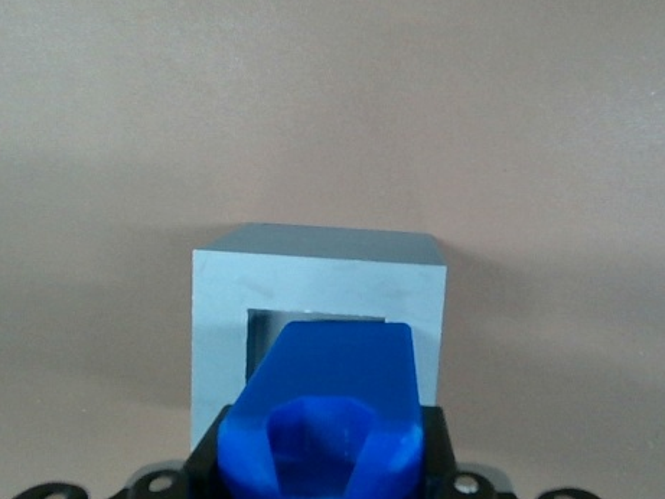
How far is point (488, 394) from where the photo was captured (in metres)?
0.283

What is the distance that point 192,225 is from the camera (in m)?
0.281

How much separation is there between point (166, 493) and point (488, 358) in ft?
0.675

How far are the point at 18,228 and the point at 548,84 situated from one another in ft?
0.888

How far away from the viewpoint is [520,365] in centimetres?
27.9

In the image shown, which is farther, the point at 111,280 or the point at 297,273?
the point at 111,280

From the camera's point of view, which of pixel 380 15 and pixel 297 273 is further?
pixel 380 15

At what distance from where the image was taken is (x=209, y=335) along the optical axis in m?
0.205

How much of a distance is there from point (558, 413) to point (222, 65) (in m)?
0.242

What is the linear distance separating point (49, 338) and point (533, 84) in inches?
10.77

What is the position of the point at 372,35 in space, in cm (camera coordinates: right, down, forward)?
(1.9, -10.1, 25.7)

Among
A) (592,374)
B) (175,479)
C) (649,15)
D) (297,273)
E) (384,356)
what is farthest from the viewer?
(592,374)

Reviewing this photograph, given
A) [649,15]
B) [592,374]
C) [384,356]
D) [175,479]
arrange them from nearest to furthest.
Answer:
1. [175,479]
2. [384,356]
3. [649,15]
4. [592,374]

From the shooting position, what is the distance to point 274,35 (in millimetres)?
261

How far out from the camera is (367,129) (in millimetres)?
265

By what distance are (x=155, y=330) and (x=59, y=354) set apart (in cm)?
5.2

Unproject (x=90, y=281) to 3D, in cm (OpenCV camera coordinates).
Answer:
(-12.2, 1.6, 29.0)

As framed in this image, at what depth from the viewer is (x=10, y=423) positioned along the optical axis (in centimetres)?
30.8

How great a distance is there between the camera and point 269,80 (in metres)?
0.265

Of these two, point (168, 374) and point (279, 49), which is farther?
point (168, 374)

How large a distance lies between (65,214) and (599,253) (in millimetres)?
266

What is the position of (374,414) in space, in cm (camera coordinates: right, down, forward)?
(1.0, 4.0, 13.4)

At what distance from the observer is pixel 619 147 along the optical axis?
10.09 inches
